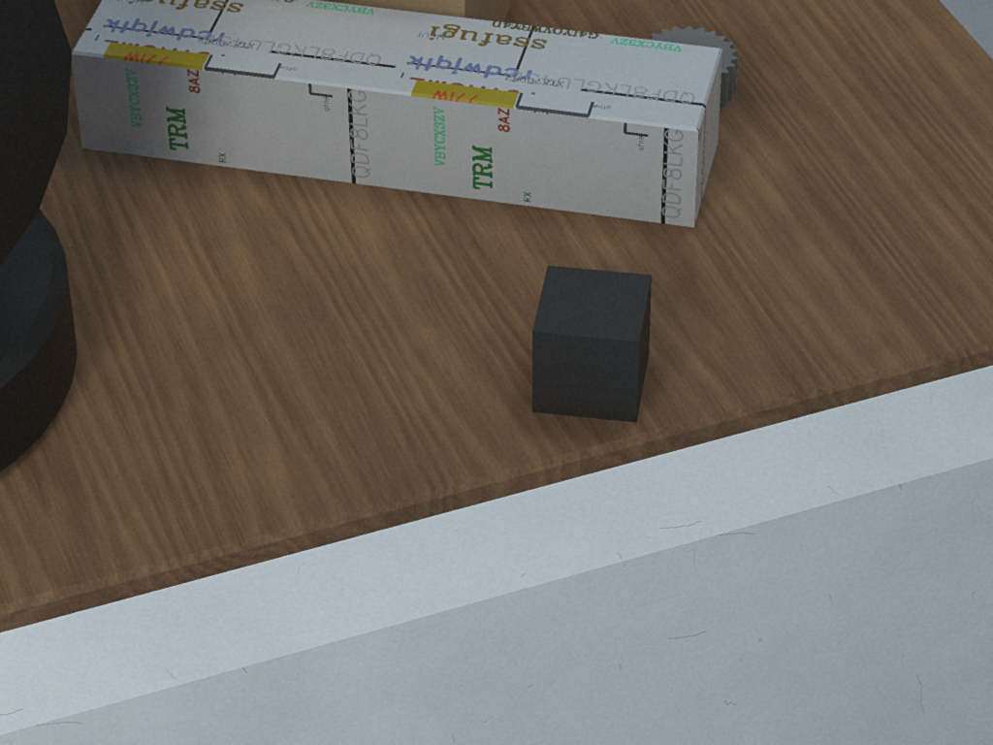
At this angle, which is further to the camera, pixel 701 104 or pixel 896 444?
pixel 701 104

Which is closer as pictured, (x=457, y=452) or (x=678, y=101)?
(x=457, y=452)

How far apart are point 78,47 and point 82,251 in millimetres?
65

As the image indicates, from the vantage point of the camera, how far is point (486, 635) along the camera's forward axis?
449 mm

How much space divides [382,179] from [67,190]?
0.316ft

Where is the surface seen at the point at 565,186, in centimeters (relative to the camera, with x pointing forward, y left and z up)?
(88.7, -2.1, 5.6)

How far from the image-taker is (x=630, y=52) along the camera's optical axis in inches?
35.14

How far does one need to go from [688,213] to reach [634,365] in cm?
9.1

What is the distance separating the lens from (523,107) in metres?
0.872

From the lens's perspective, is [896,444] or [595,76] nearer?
[896,444]

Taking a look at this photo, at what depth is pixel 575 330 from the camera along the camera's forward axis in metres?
0.805

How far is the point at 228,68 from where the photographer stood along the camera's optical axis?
2.913ft

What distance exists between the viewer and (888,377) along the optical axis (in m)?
0.837

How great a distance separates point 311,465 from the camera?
2.651 feet

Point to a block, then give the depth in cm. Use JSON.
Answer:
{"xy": [591, 343], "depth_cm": 80.4}

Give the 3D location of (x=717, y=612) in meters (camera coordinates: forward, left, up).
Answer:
(0.466, -0.035, -0.038)

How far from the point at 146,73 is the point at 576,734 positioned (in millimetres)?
463

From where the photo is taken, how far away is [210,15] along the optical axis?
0.910m
